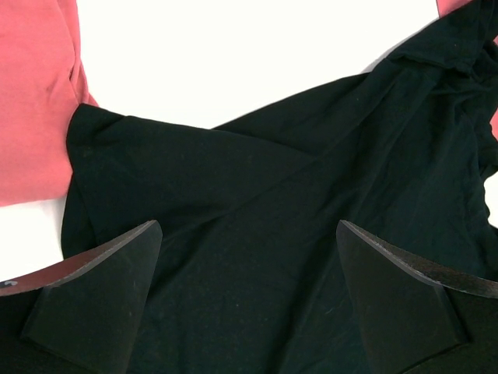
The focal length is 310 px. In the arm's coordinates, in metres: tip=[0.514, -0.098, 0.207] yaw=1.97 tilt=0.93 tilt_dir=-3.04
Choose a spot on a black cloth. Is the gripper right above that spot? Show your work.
Black cloth: at (387, 149)
Spot straight below the gripper: (188, 207)
Gap right in the picture ≈ 0.252 m
Gap up in the picture ≈ 0.067 m
Picture right, in the arm's axes = (cos(yaw), sin(yaw)) = (cos(1.97), sin(1.97)) = (-0.389, 0.921)
Picture up, in the arm's axes = (-sin(yaw), cos(yaw)) = (-0.921, -0.389)
Move = gap right × picture right + gap up × picture up = 0.252 × (-0.389, 0.921) + 0.067 × (-0.921, -0.389) = (-0.160, 0.206) m
Target = tip + move = (0.514, -0.098) + (-0.160, 0.206) = (0.354, 0.108) m
Distance to move = √((-0.160)² + 0.206²) = 0.261 m
Lined up (within 0.02 m)? 0.261 ≥ 0.02, so no
